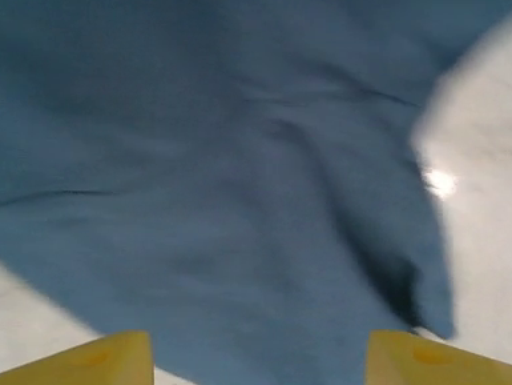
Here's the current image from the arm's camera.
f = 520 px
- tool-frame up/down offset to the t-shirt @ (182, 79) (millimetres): up 29
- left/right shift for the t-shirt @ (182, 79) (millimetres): left 20
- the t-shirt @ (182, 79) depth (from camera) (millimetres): 145
